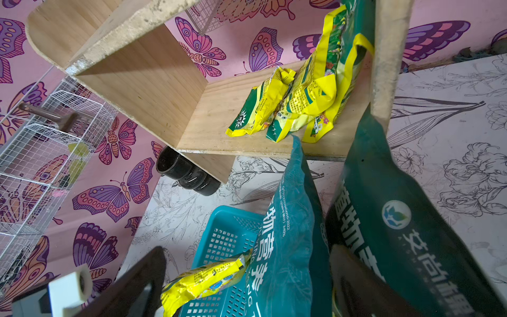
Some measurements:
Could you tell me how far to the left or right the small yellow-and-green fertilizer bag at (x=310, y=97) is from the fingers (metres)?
Looks like 0.062 metres to the right.
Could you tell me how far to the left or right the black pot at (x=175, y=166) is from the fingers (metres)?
Looks like 0.191 metres to the left.
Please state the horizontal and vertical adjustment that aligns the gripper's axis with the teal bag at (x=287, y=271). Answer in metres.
Move 0.031 metres to the right and 0.057 metres down.
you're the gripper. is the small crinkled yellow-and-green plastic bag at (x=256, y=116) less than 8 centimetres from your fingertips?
no
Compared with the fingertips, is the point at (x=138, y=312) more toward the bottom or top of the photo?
The point at (x=138, y=312) is closer to the bottom edge than the fingertips.
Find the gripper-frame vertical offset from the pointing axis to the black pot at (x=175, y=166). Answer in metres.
You'd move 0.139 metres down.
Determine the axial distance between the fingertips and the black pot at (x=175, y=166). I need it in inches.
Close to 13.0 inches.
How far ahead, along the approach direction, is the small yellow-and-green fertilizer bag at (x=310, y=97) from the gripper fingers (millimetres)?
129 millimetres forward.
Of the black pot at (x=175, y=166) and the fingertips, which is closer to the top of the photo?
The black pot at (x=175, y=166) is closer to the top edge than the fingertips.
